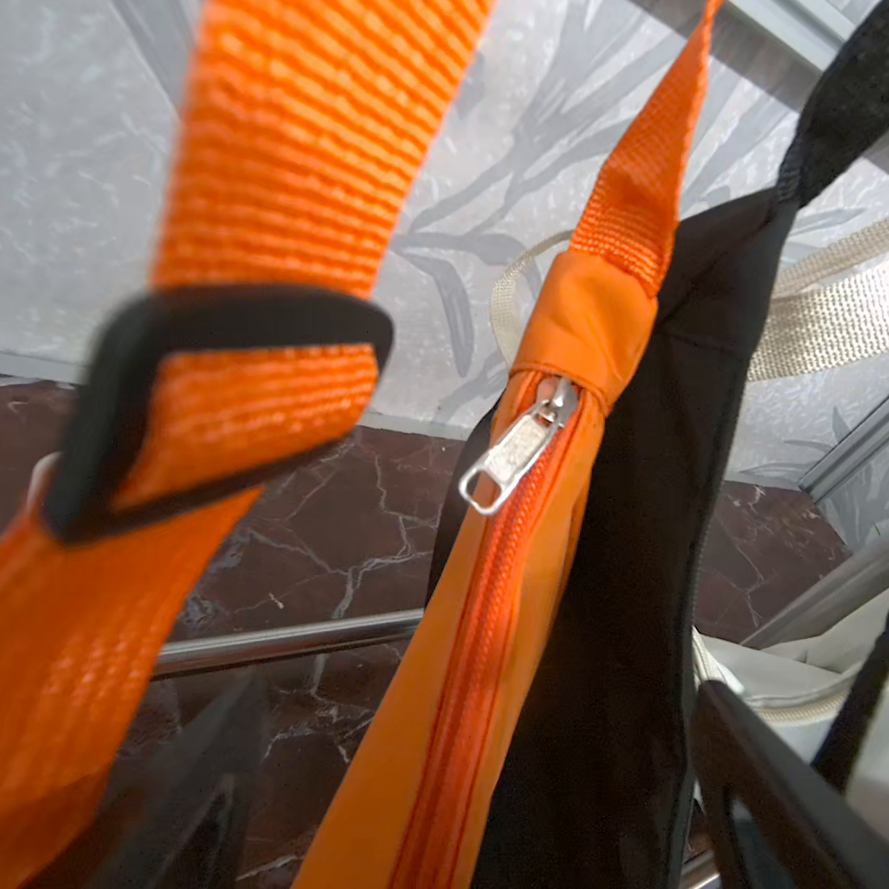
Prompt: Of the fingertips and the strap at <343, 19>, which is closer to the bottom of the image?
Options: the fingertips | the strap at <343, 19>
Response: the fingertips

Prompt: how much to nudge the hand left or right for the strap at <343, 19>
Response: 1.2cm left

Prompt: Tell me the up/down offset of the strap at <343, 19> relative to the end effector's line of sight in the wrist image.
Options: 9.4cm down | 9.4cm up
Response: 9.4cm up

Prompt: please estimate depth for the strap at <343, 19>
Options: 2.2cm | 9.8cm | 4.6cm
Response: 4.6cm

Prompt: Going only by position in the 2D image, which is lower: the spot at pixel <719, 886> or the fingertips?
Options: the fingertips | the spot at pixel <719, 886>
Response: the spot at pixel <719, 886>

